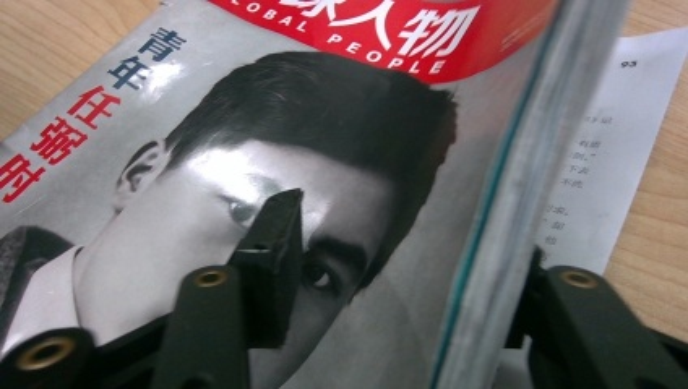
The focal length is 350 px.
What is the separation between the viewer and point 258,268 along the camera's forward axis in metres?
0.07

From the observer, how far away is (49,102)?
153 millimetres

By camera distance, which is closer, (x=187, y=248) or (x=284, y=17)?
(x=187, y=248)

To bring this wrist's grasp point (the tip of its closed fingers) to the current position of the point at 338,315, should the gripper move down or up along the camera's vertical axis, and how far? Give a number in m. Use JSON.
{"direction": "down", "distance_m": 0.030}

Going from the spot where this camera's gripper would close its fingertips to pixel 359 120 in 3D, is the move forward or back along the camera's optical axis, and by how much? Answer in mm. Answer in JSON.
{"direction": "forward", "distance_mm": 24}

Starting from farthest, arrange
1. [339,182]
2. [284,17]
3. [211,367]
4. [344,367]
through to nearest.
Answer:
[284,17] > [339,182] > [344,367] > [211,367]

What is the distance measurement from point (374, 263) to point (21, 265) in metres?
0.12

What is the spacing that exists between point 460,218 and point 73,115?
0.16 meters

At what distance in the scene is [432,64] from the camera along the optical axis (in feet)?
0.45

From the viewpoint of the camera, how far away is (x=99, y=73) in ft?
0.50

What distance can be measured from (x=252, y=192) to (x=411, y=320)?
0.07 metres

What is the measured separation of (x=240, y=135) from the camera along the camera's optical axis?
5.30 inches

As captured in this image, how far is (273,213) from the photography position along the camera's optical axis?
0.09m

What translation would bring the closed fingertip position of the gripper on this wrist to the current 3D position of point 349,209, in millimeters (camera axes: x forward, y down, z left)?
(8, -1, 7)

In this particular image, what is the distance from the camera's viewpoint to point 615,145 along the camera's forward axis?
0.12m

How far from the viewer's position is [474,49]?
0.14 m

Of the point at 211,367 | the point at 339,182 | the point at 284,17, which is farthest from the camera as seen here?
the point at 284,17

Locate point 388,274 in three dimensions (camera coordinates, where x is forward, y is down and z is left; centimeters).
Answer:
(11.3, 2.6, -1.4)

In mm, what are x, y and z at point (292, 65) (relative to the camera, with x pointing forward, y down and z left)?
(151, -55, 22)

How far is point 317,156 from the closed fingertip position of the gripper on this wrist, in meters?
0.03

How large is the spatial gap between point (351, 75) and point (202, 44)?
0.07 m

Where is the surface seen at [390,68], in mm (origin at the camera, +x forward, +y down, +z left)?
(146, -52, -19)

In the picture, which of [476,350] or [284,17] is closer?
[476,350]

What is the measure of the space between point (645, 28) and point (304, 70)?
0.467 feet

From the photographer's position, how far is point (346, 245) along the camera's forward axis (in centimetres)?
11.2

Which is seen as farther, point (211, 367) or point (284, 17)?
point (284, 17)

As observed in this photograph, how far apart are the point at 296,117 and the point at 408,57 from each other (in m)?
0.05
